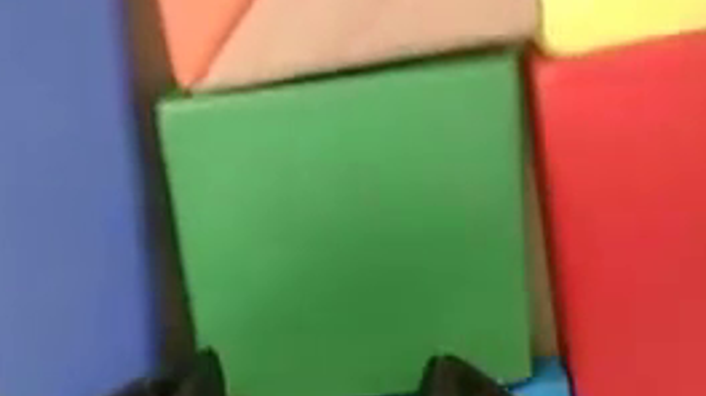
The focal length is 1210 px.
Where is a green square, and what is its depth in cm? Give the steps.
Pixel: (351, 207)
Edges: (184, 257), (526, 214)
Apparent span = √((526 − 184)² + (257 − 214)²) = 345 px
Actual span ≈ 3.6 cm
Depth = focal length × actual span / apparent span = 1210 × 3.6 / 345 = 12.6 cm
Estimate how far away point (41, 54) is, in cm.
12.1
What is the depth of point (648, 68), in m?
0.120
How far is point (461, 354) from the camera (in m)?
0.129
